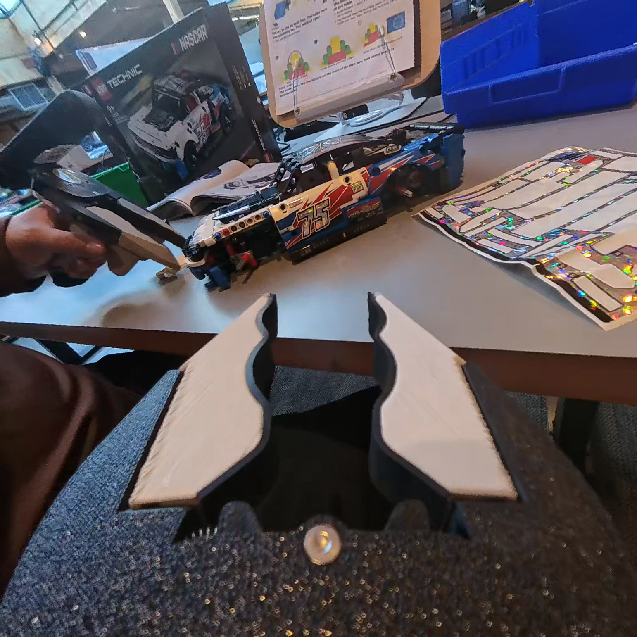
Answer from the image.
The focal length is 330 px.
> What's the distance between the car located at [328, 209] and the stand located at [341, 20]?
53.2 cm
> Estimate the real-world distance between the spot at [378, 484] and the holographic sticker sheet located at [599, 226].
21.5 cm
> Which one is closer up, the stand located at [341, 20] or the holographic sticker sheet located at [599, 226]?
The holographic sticker sheet
> Distance, the dark product box located at [182, 106] to the blue bin located at [564, 46]?
69.5 cm
